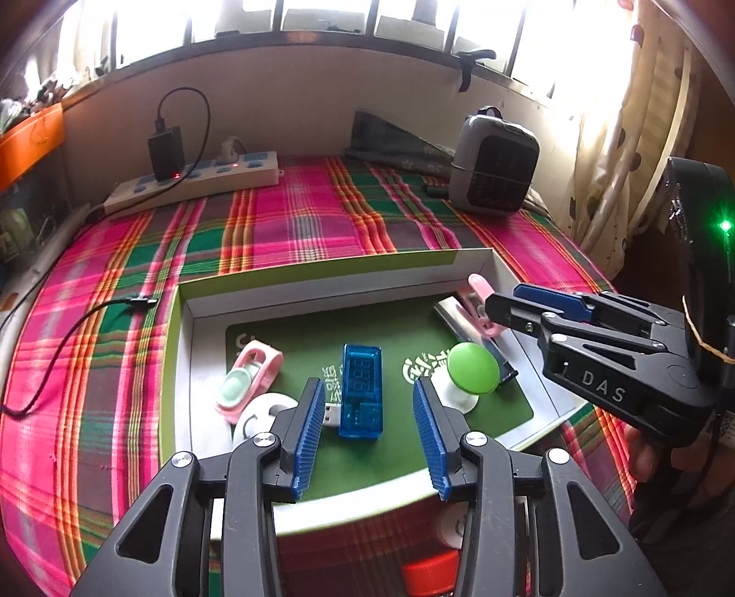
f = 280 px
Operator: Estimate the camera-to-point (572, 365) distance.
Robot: ~8.7cm
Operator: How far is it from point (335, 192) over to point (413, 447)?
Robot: ~29.6cm
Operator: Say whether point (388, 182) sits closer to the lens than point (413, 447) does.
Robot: No
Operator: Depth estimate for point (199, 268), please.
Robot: ~20.9cm
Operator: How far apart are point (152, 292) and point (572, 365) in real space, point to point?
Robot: ~28.0cm
